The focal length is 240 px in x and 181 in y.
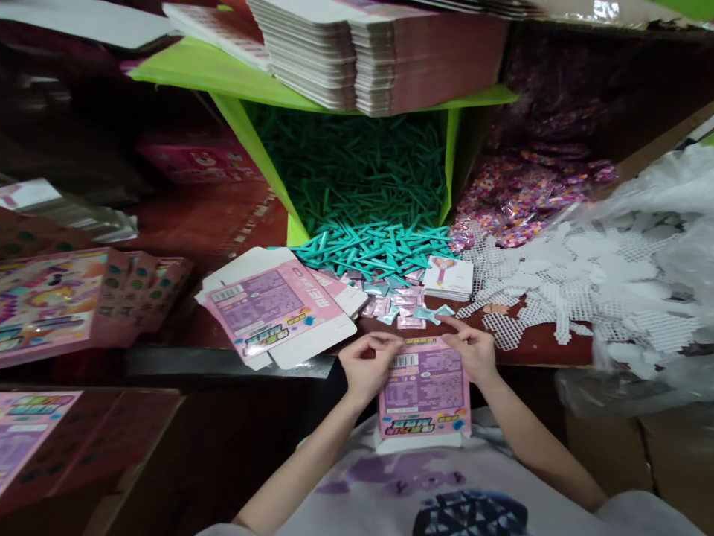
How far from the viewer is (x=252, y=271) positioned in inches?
20.92

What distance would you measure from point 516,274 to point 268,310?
1.603 feet

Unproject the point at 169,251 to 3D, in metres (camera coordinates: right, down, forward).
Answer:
(-0.385, -0.047, 0.651)

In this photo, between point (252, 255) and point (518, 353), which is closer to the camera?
point (518, 353)

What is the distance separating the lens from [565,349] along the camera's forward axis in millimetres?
369

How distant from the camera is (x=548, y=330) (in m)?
0.392

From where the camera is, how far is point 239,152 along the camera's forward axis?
2.234 feet

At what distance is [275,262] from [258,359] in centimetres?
22.8

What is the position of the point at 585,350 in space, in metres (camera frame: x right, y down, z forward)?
(0.446, 0.220, 0.364)

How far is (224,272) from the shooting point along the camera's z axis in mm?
543

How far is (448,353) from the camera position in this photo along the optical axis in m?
0.314

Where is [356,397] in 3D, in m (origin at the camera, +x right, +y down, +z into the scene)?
(0.002, 0.216, 0.312)

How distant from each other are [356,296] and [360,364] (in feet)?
0.598

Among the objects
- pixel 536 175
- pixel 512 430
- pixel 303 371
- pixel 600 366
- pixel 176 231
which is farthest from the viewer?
pixel 303 371

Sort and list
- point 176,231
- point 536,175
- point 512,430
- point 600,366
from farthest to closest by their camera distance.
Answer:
point 176,231 → point 536,175 → point 600,366 → point 512,430

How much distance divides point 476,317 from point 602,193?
0.487 m

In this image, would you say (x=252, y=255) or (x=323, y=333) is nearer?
(x=323, y=333)

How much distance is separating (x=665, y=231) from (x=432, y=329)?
59.8 centimetres

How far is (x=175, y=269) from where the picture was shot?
54.9 cm

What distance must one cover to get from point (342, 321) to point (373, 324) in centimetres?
6.6

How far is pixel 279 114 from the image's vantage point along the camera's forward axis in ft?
1.791

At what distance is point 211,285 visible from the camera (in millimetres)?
528
